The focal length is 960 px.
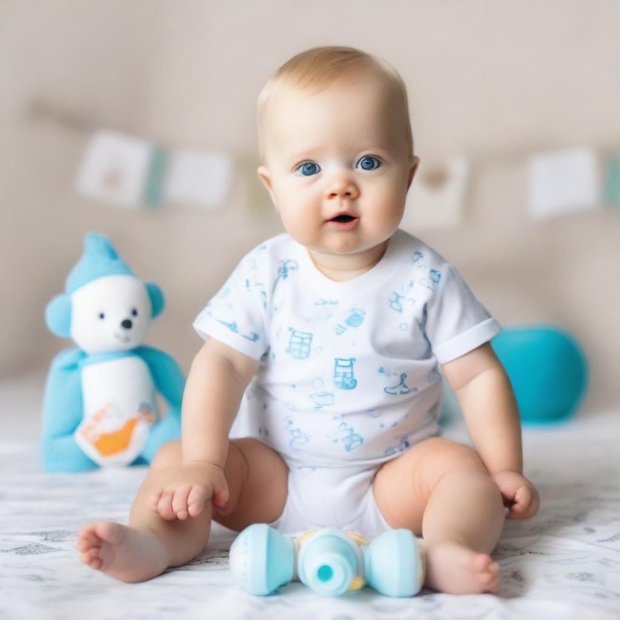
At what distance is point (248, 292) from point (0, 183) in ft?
4.45

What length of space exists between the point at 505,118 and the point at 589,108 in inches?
7.5

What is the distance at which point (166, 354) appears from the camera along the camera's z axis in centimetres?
165

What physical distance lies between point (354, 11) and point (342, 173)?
137 centimetres

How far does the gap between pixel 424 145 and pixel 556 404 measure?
28.4 inches

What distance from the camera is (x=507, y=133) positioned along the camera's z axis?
7.41 feet

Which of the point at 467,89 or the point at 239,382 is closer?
the point at 239,382

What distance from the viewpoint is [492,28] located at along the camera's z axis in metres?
2.25

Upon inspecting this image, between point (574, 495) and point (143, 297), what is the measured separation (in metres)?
0.76

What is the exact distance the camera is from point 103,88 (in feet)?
7.61

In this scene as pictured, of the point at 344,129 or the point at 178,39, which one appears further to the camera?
the point at 178,39

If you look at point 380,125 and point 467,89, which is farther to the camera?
point 467,89

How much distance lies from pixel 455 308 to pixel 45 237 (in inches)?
57.7

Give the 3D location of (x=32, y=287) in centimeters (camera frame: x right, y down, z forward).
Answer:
(-67, -5, 230)

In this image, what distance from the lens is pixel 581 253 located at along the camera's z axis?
2.22 meters

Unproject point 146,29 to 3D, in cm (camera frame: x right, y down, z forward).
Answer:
(-40, -68, 232)

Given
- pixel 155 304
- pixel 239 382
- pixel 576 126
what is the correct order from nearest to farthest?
pixel 239 382 → pixel 155 304 → pixel 576 126

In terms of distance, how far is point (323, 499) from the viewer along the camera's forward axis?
1109 millimetres

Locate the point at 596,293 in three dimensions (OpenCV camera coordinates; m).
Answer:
(0.67, -0.04, 2.22)

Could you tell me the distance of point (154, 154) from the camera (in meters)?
2.29

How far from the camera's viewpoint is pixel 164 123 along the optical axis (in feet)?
7.65

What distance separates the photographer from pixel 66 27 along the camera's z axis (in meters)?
2.30

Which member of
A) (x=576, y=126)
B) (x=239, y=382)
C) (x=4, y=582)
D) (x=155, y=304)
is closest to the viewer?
(x=4, y=582)
